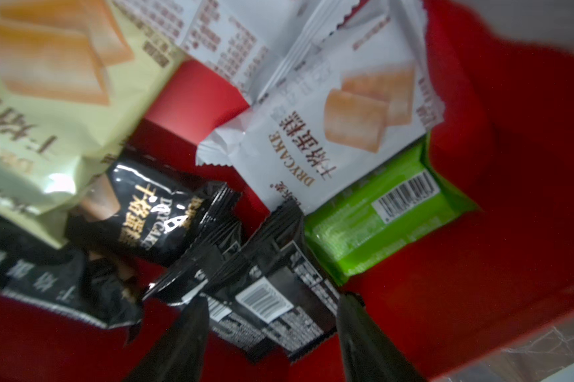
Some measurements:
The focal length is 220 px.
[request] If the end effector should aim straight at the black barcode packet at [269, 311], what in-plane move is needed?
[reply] left: 0.1 inches, down: 0.3 inches
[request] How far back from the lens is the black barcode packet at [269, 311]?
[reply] 4.0 inches
